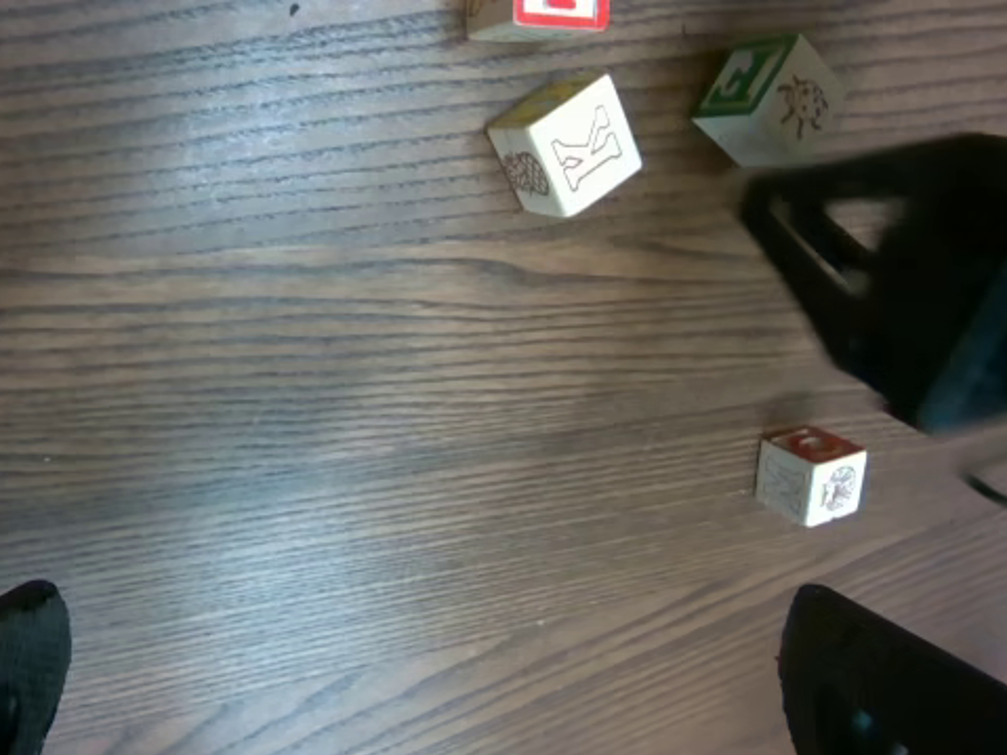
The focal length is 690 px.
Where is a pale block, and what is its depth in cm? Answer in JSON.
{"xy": [812, 463], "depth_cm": 28.0}
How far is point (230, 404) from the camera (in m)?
0.215
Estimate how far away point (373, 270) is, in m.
0.218
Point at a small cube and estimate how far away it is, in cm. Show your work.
Pixel: (770, 108)
Edges: (729, 60), (816, 146)
Size in the image = √((816 - 729)² + (146 - 60)²) = 122 px
Actual size ≈ 4.1 cm
Depth = focal length × actual size / size in the image = 690 × 4.1 / 122 = 23.2 cm
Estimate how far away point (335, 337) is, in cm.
22.0
